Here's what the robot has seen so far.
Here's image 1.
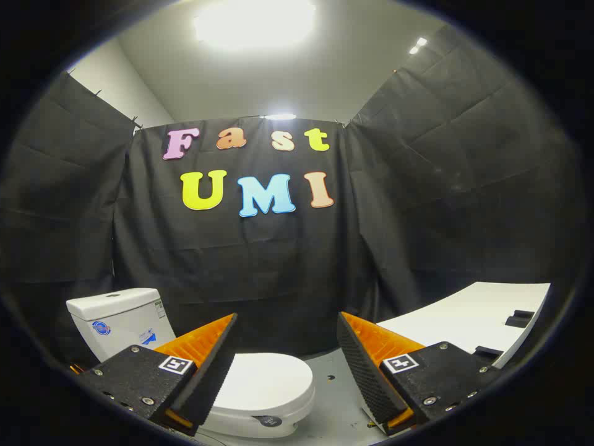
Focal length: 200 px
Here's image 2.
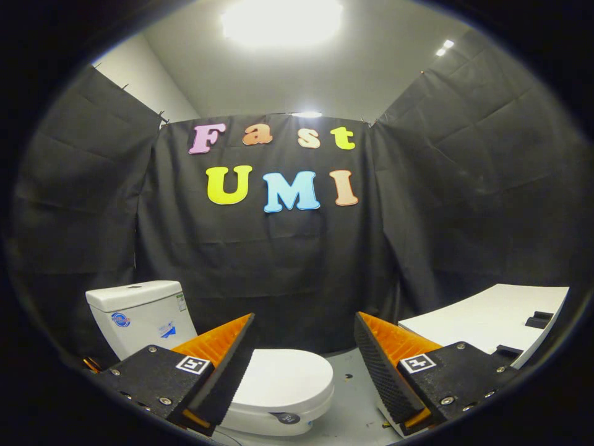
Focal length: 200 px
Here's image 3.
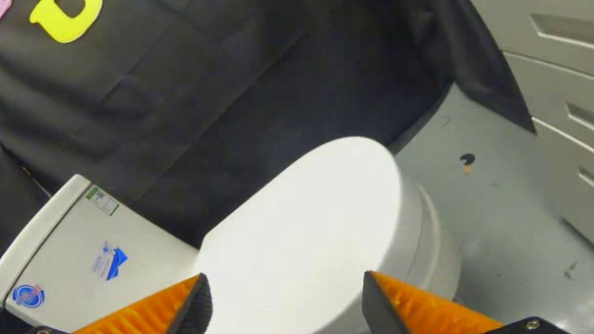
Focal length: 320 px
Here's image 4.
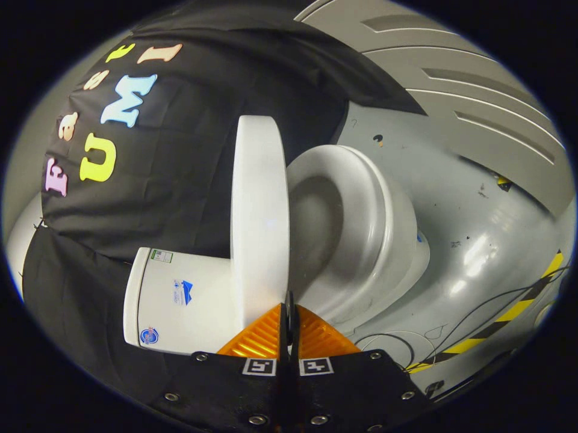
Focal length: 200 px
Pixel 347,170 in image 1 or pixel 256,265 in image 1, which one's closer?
Pixel 256,265 in image 1.
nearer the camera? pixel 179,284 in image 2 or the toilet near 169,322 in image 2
The toilet near 169,322 in image 2.
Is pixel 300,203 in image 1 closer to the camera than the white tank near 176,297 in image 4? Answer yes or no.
No.
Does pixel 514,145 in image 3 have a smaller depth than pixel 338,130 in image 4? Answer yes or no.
Yes.
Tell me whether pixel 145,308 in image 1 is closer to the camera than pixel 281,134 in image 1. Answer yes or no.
Yes.
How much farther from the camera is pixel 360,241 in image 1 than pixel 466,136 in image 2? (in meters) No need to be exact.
0.7 metres.
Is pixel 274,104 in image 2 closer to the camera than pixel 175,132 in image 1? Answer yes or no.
No.
